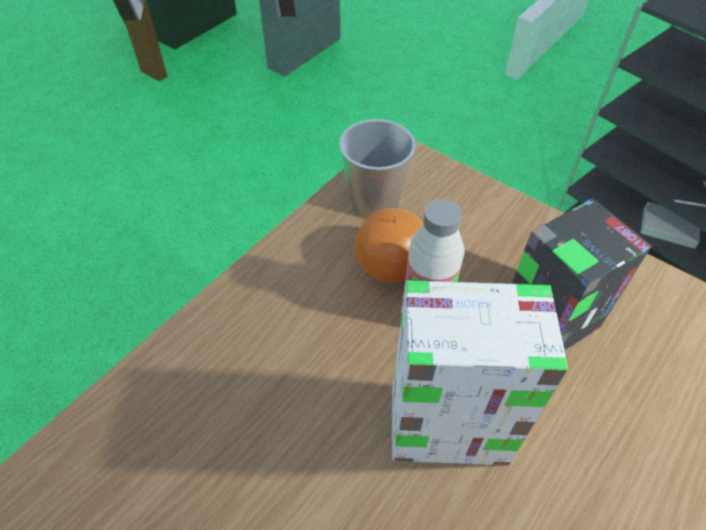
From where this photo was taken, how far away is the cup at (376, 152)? Around 0.655 metres.
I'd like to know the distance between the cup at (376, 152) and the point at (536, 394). 0.359 metres
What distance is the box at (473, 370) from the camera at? It's 0.359 metres away.
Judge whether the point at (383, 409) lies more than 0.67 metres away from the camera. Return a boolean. false
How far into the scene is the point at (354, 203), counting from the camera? About 0.650 metres.
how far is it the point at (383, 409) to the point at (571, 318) My estimate is 0.180 metres.
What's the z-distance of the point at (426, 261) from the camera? Close to 0.486 metres.
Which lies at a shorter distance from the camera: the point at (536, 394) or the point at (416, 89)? The nearer one is the point at (536, 394).
